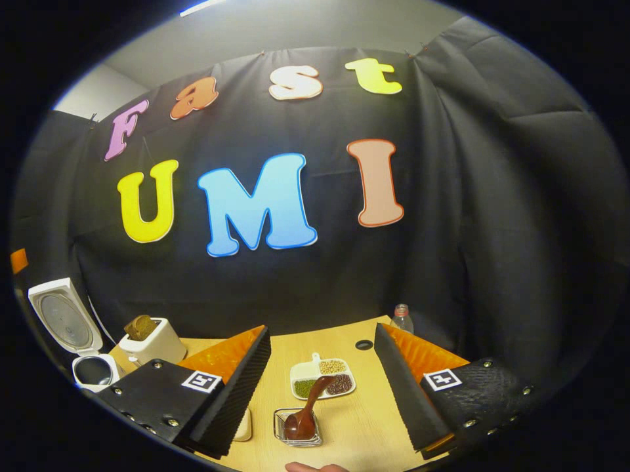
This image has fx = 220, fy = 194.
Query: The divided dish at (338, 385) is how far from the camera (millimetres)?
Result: It's roughly 371 millimetres from the lens.
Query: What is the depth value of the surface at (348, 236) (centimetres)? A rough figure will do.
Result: The surface at (348, 236) sits about 61 centimetres away.
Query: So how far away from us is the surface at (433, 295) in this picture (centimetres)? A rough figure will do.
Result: Looks like 62 centimetres.
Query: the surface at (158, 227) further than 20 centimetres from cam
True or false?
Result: true
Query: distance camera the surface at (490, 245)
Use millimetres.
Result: Depth: 459 millimetres.
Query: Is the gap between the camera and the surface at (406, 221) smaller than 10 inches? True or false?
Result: false
